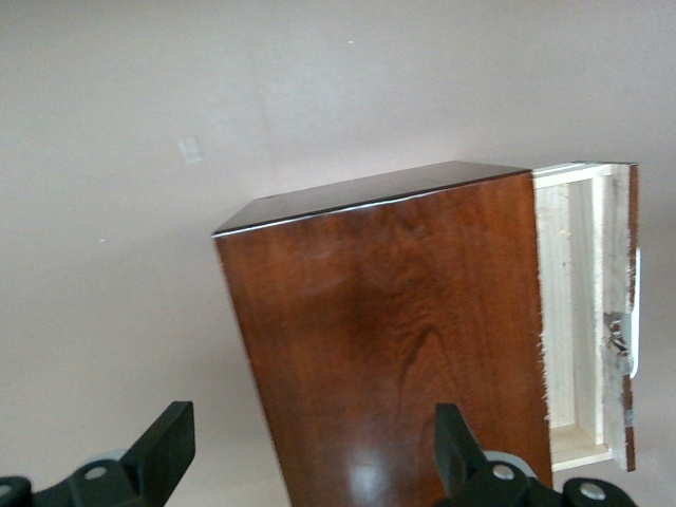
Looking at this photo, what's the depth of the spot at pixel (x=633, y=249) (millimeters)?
The spot at pixel (x=633, y=249) appears at a camera distance of 362 mm.

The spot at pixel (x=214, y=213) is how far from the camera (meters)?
The estimated depth of the spot at pixel (x=214, y=213) from the camera is 0.518 m.

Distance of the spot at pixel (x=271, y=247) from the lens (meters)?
The spot at pixel (x=271, y=247) lies at roughly 0.321 m from the camera.

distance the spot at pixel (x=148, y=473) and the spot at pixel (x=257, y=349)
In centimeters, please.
Between the spot at pixel (x=148, y=473) and the spot at pixel (x=257, y=349), the distance is 22.8 cm.

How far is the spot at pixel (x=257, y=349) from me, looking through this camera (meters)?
The spot at pixel (x=257, y=349) is at a depth of 0.344 m.

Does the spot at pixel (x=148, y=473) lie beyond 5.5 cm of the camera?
yes

